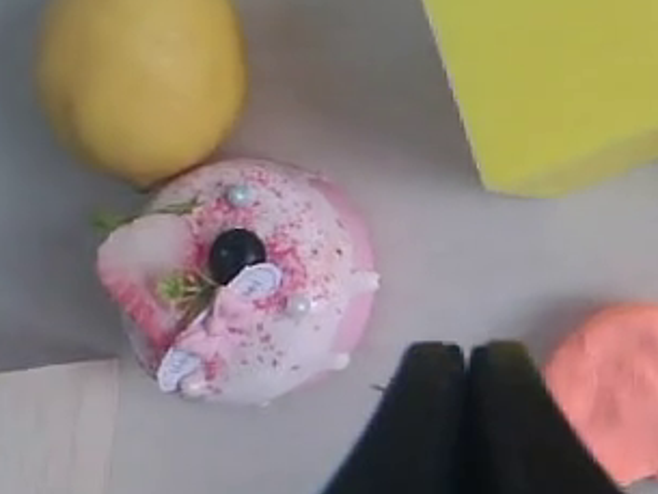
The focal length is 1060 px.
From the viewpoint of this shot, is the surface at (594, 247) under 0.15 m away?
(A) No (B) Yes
(A) No
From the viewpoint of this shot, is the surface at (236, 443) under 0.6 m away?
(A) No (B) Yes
(B) Yes
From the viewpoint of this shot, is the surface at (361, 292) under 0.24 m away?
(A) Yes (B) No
(B) No
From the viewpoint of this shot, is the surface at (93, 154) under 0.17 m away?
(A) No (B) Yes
(A) No
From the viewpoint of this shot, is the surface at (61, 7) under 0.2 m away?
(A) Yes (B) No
(B) No
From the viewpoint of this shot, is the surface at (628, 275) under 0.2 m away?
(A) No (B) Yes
(A) No
